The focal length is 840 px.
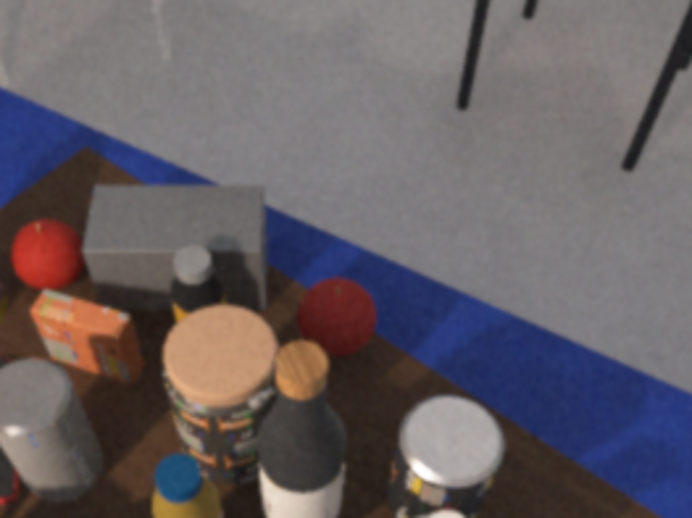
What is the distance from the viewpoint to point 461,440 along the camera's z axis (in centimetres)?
58.6

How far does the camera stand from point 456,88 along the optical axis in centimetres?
198.5

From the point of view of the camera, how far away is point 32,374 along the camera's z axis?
23.33 inches

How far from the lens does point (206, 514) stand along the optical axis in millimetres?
544

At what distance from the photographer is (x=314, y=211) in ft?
5.646

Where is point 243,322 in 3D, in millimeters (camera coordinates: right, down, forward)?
(-75, 47, 611)

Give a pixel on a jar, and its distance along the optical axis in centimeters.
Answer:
(222,387), 57.3 centimeters

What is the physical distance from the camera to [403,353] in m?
0.766

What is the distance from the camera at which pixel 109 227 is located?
0.736m

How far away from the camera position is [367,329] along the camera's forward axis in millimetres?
728
